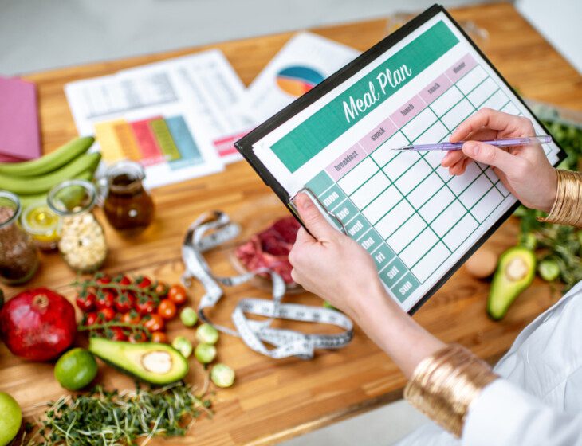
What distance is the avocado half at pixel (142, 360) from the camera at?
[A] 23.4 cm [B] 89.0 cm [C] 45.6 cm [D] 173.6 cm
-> [B] 89.0 cm
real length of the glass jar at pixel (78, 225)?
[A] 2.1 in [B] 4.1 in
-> [B] 4.1 in
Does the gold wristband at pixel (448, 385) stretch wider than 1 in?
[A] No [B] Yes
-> [B] Yes
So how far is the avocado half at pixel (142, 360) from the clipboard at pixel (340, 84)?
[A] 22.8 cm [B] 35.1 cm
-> [B] 35.1 cm
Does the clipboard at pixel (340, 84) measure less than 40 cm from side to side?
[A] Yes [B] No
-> [A] Yes
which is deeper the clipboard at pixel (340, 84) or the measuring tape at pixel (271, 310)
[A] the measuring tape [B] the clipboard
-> [A] the measuring tape
